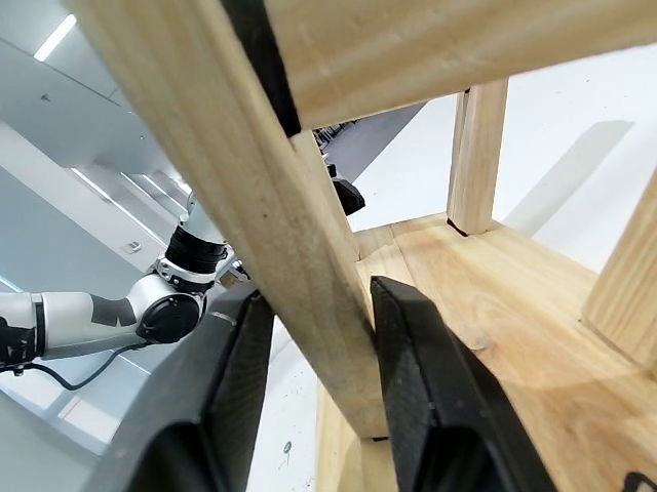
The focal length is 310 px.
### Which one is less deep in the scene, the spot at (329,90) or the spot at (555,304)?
The spot at (329,90), I think.

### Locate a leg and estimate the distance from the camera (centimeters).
(237,174), 6.4 cm

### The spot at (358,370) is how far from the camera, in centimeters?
9.9 cm or so.

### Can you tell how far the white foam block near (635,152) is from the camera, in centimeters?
I don't see the white foam block anywhere in the frame.

